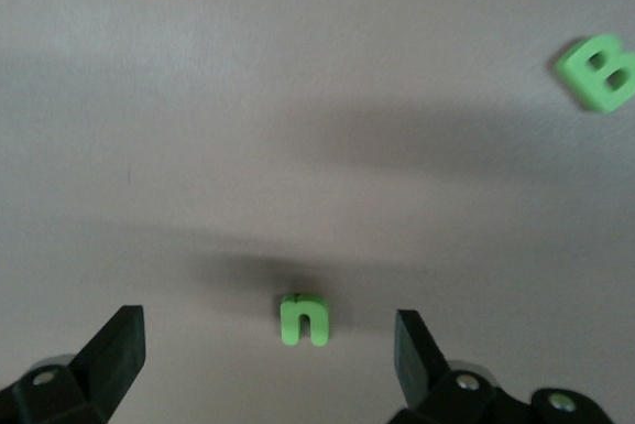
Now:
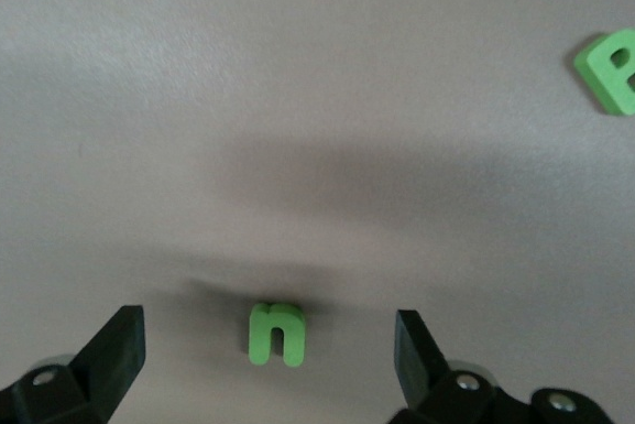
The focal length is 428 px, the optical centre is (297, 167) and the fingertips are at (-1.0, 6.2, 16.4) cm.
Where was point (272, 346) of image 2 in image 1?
[301, 329]
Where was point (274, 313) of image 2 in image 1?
[301, 302]
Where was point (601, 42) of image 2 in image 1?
[581, 46]
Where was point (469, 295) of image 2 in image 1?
[471, 279]
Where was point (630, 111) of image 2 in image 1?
[609, 108]
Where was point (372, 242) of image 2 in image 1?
[385, 229]
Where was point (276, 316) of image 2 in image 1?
[303, 304]
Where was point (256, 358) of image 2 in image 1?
[288, 339]
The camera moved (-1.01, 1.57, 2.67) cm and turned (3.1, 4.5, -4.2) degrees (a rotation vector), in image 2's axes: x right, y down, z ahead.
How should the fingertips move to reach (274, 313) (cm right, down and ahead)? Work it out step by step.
In image 1: (301, 302)
Lens distortion: small
Without the rotation = (301, 302) rotated by (-3.1, -4.5, 4.2) degrees = (256, 327)
Shift in x = 256 - 274 = -18 px
Pixels from centre = 256 - 297 = -41 px
Depth = (focal length * move right - pixels from centre * move ahead) / shift = (428 * (-1.01) - (-41) * 2.67) / (-18) = (-432.28 - (-109.47)) / (-18) = -322.81 / (-18) = 17.9 cm
Right of the camera = (x - centre x) * depth / focal length = (274 - 297) * 17.9 / 428 = -1.0 cm
Down from the camera = (y - centre y) * depth / focal length = (313 - 167) * 17.9 / 428 = 6.1 cm
From the fingertips = (right, down, depth) - fingertips = (-1.0, 6.1, 17.9) - (-1.0, 6.2, 16.4) = (0.0, -0.1, 1.5) cm
Would closing now pinch that exact spot? maybe
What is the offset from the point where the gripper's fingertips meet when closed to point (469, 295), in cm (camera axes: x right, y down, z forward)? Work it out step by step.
In image 1: (471, 279)
Lens distortion: small
Without the rotation = (471, 279) rotated by (-3.1, -4.5, 4.2) degrees = (426, 312)
Shift in x = 426 - 469 = -43 px
Pixels from centre = 426 - 297 = 129 px
Depth = (focal length * move right - pixels from centre * move ahead) / shift = (428 * (-1.01) - 129 * 2.67) / (-43) = (-432.28 - 344.43) / (-43) = -776.71 / (-43) = 18.1 cm
Right of the camera = (x - centre x) * depth / focal length = (469 - 297) * 18.1 / 428 = 7.3 cm
Down from the camera = (y - centre y) * depth / focal length = (295 - 167) * 18.1 / 428 = 5.4 cm
From the fingertips = (right, down, depth) - fingertips = (7.3, 5.4, 18.1) - (-1.0, 6.2, 16.4) = (8.3, -0.8, 1.7) cm
Would closing now pinch that exact spot? no
